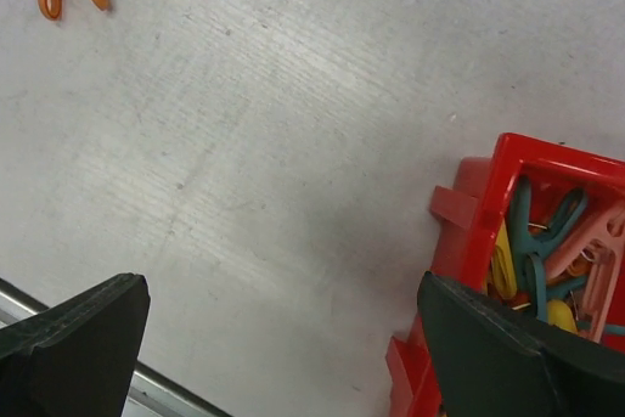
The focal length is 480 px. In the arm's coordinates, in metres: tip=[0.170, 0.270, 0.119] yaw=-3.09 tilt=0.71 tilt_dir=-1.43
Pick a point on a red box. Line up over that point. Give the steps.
Red box: pixel (480, 208)
Spot straight below the gripper: (293, 217)
Gap right in the picture ≈ 0.077 m
Gap up in the picture ≈ 0.016 m
Picture right, in the arm's axes = (cos(yaw), sin(yaw)) = (cos(-3.09), sin(-3.09)) = (-0.999, -0.052)
Picture up, in the arm's axes = (-sin(yaw), cos(yaw)) = (0.052, -0.999)
Move = gap right × picture right + gap up × picture up = 0.077 × (-0.999, -0.052) + 0.016 × (0.052, -0.999) = (-0.076, -0.020) m
Target = tip + move = (0.170, 0.270) + (-0.076, -0.020) = (0.094, 0.250) m
Length of the move = √((-0.076)² + (-0.020)²) = 0.079 m
Already lined up (within 0.02 m)? 0.079 ≥ 0.02, so no
